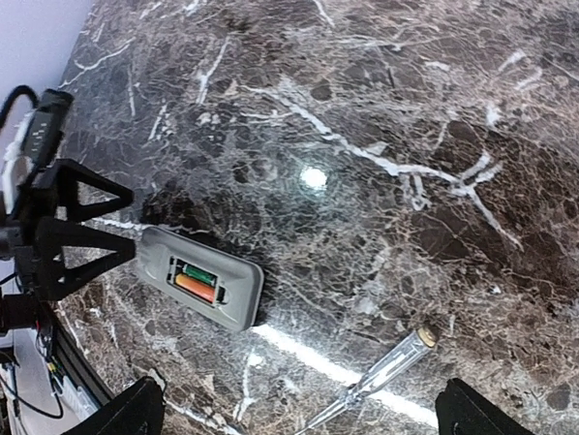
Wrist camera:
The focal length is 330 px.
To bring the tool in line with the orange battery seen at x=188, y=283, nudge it left.
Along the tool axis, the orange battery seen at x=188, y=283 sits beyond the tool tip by 13.7 centimeters.
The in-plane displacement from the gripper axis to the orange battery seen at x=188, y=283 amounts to 8.6 centimeters left and 5.0 centimeters down.
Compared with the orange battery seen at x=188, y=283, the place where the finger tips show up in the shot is lower.
